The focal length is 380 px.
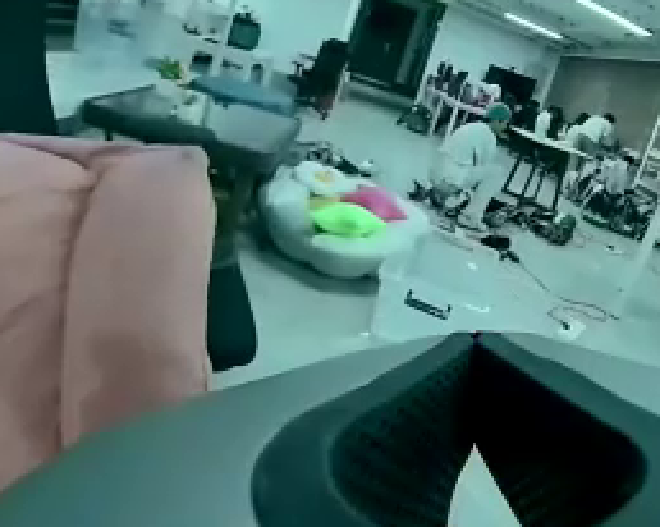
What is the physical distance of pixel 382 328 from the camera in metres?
1.60

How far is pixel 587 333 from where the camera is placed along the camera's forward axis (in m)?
1.80

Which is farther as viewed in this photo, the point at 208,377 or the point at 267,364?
the point at 267,364

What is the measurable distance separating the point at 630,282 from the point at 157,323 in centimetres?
263.0

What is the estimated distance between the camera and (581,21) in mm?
3651

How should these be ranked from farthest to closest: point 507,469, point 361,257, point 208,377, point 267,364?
point 361,257
point 267,364
point 208,377
point 507,469

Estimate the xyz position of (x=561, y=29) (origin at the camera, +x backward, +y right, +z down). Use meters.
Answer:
(-3.826, 2.953, -3.054)

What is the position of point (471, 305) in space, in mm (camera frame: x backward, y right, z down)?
(-1368, 495, 170)

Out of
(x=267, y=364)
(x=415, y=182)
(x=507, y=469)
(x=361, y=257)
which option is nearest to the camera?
(x=507, y=469)

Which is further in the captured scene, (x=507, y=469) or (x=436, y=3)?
(x=436, y=3)

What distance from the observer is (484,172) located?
2724 millimetres

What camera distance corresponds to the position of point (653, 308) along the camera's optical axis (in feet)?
6.94

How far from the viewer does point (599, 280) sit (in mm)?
2406

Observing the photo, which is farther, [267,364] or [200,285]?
[267,364]

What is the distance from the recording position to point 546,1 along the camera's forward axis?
366.2cm

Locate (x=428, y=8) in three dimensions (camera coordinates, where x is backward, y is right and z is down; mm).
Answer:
(-4224, 1113, -3297)

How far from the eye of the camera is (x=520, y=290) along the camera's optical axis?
213.1 centimetres

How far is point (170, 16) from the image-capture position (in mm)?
1798

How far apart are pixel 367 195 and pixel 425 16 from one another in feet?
12.21

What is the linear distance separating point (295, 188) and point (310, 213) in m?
0.34

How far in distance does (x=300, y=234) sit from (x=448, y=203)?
149.0 cm

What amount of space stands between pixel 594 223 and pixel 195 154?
4362 mm

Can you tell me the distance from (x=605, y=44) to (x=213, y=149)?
5.42 metres
